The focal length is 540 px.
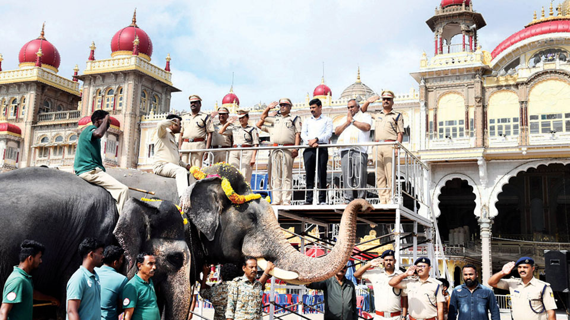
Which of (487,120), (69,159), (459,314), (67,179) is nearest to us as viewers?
(67,179)

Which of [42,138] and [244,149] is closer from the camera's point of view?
[244,149]

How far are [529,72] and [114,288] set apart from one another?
22.8 meters

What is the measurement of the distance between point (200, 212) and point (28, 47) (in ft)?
121

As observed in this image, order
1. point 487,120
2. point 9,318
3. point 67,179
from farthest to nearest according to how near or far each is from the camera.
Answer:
point 487,120 → point 67,179 → point 9,318

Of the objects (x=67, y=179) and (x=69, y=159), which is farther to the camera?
(x=69, y=159)

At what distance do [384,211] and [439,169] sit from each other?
17.2 m

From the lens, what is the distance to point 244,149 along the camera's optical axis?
7875 millimetres

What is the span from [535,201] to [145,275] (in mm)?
26135

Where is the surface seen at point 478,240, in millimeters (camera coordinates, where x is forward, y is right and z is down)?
(27141, 9722, 4077)

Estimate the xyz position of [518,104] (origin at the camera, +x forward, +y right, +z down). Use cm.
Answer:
(2322, 1005, -241)

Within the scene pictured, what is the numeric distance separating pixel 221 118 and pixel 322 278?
15.9 ft

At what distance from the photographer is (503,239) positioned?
83.5ft

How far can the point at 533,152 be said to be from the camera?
72.5ft

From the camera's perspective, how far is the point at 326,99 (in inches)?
1091

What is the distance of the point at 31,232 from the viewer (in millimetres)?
4391

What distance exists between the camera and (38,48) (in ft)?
121

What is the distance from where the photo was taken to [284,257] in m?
5.41

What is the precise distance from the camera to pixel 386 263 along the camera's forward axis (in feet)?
21.7

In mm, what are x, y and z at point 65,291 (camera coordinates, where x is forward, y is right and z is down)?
(4664, -1897, 1142)

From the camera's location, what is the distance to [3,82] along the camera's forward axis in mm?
36094

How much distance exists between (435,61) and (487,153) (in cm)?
481

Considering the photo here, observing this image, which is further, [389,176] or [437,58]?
[437,58]
